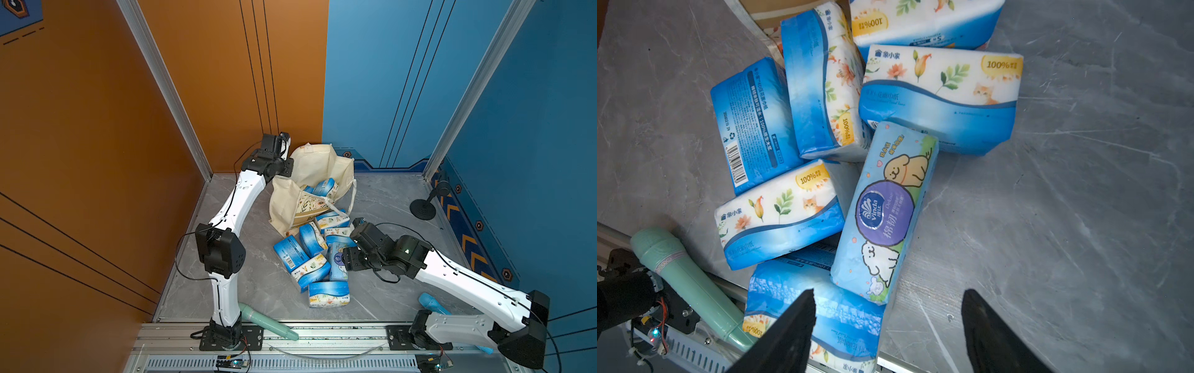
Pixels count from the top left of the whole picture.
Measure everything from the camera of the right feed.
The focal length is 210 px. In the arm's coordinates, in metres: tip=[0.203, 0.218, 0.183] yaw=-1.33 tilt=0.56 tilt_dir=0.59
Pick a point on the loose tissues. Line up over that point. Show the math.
Loose tissues: at (881, 212)
Where the gripper would land: (920, 235)
Gap right in the image ≈ -0.022 m
Gap up in the image ≈ 0.033 m
Image right, in the arm's axes = (cos(yaw), sin(yaw)) = (cos(-1.33), sin(-1.33)) = (0.238, -0.971)
Image up, in the arm's axes = (-sin(yaw), cos(yaw)) = (0.971, 0.238)
Move = gap right * image right + gap up * image up = -0.022 * (0.238, -0.971) + 0.033 * (0.971, 0.238) = (0.027, 0.029) m
New position = tip + move = (0.203, 0.218) + (0.027, 0.029) = (0.230, 0.247) m
Length of the move = sqrt(0.027^2 + 0.029^2) = 0.040 m
Lined up to begin with (within 0.02 m)? 0.040 >= 0.02, so no
